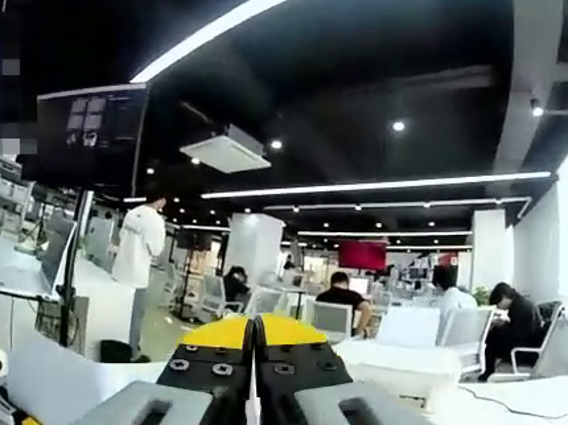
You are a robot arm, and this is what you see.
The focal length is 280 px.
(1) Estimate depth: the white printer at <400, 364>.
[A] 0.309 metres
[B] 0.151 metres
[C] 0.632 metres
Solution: C
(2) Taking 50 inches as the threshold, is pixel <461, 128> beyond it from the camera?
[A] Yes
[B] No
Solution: A
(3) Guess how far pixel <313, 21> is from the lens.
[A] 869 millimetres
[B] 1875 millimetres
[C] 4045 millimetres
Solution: B
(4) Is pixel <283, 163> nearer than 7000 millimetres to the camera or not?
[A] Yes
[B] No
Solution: A
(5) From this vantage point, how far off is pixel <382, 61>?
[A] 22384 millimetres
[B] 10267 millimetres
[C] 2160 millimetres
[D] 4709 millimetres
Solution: C
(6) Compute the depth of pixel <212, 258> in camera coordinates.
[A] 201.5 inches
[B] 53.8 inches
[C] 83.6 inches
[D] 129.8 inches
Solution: A
